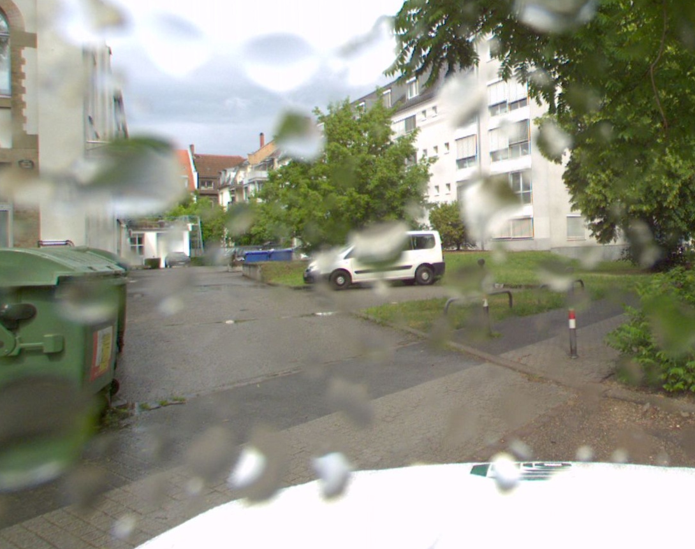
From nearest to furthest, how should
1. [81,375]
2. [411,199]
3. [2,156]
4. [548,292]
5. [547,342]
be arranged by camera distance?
[81,375] → [547,342] → [548,292] → [2,156] → [411,199]

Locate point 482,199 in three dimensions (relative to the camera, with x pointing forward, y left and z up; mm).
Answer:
(41970, -9475, 5125)

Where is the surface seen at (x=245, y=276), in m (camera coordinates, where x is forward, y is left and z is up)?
(35.54, 4.89, -0.01)

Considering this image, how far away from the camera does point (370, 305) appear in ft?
47.5

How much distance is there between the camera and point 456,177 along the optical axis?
45.0 metres

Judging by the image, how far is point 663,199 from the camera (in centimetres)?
1795

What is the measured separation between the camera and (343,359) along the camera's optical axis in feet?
26.1

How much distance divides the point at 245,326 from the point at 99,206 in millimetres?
10254

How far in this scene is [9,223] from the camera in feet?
50.4

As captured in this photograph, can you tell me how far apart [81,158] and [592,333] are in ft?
38.7

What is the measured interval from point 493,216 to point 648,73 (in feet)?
101

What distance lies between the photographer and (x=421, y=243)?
23.8 m

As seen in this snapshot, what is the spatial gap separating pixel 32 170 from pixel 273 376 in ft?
33.1

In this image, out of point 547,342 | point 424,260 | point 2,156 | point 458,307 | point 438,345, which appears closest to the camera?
point 547,342

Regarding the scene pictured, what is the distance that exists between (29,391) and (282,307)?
32.5 feet

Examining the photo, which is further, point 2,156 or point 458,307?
point 2,156

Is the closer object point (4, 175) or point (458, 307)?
point (458, 307)

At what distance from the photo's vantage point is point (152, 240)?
230 ft

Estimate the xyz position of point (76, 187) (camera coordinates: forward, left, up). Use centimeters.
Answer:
(1526, 551, 192)

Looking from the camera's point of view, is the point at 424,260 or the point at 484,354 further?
the point at 424,260

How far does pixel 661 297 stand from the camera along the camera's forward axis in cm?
543

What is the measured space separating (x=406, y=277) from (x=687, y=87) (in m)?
16.7

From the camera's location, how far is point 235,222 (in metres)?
78.6
